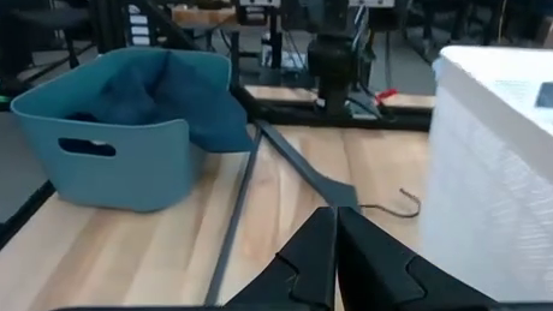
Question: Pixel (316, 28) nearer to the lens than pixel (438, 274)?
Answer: No

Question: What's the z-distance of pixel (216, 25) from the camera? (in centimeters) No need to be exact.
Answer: Around 163 cm

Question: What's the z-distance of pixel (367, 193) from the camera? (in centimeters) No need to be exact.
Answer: Around 50 cm

